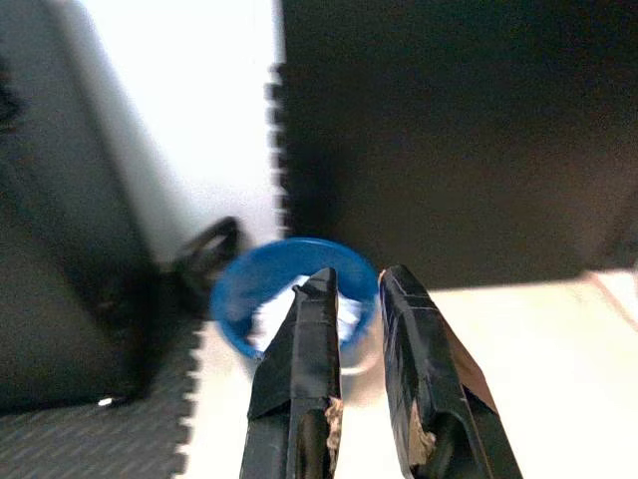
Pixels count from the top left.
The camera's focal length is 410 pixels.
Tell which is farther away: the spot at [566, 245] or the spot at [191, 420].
I think the spot at [566, 245].
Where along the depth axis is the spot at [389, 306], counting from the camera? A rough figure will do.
Looks like 9 centimetres.
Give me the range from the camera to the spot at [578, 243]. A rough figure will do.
Depth: 101 centimetres.
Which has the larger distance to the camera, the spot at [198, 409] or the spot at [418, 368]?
The spot at [198, 409] is the more distant one.
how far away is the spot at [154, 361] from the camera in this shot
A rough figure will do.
Roughly 89 centimetres.
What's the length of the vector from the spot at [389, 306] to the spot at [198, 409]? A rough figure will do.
My estimate is 86 centimetres.
